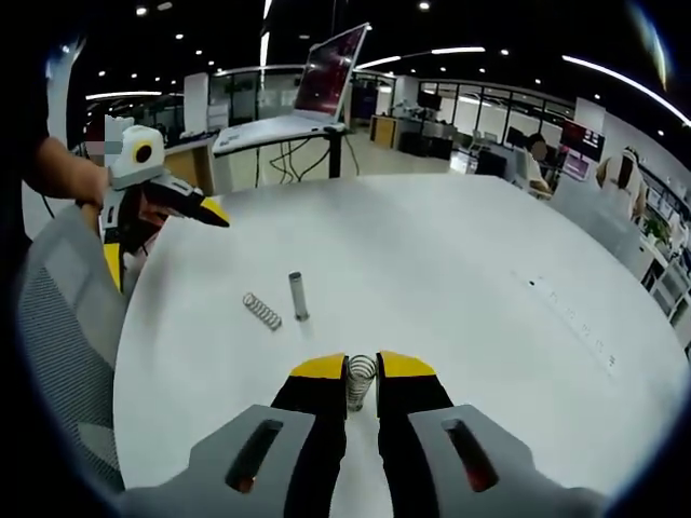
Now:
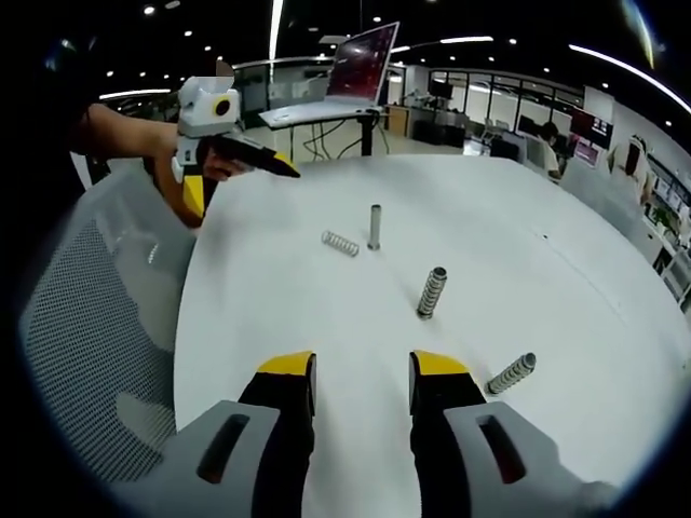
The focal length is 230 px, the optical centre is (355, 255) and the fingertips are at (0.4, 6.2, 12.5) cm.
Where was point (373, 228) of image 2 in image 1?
[295, 298]
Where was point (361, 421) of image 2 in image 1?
out of view
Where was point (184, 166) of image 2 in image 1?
[105, 229]
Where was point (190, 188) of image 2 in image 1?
[106, 257]
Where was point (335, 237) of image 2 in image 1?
[258, 303]
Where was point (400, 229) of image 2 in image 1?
[348, 278]
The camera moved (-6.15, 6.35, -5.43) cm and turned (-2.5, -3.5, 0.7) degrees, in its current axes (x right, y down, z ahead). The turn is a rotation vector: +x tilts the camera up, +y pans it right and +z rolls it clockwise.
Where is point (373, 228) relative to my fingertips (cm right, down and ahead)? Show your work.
Same point in image 1: (295, 298)
Lens distortion: small
With the camera's turn undone = (295, 298) rotated by (2.5, 3.5, -0.7) degrees = (311, 288)
Shift in x = 311 - 373 = -62 px
Pixels from centre = 311 - 355 = -44 px
Depth = (focal length * move right - pixels from centre * move ahead) / shift = (230 * (-6.15) - (-44) * (-5.43)) / (-62) = (-1414.5 - 238.92) / (-62) = -1653.42 / (-62) = 26.7 cm
Right of the camera = (x - centre x) * depth / focal length = (373 - 355) * 26.7 / 230 = 2.1 cm
Down from the camera = (y - centre y) * depth / focal length = (228 - 255) * 26.7 / 230 = -3.1 cm
From the fingertips = (right, down, depth) - fingertips = (2.1, -3.1, 26.7) - (0.4, 6.2, 12.5) = (1.7, -9.3, 14.2) cm
Between the fingers? no
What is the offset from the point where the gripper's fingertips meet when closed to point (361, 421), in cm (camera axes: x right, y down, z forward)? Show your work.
Same point in image 1: out of view, so can't triangulate
Depth ≈ 13.4 cm
Right of the camera ≈ 0.4 cm
Down from the camera ≈ 12.0 cm
From the fingertips = (right, down, depth) - fingertips = (0.4, 12.0, 13.4) - (0.4, 6.2, 12.5) = (0.0, 5.8, 0.9) cm
Between the fingers? no
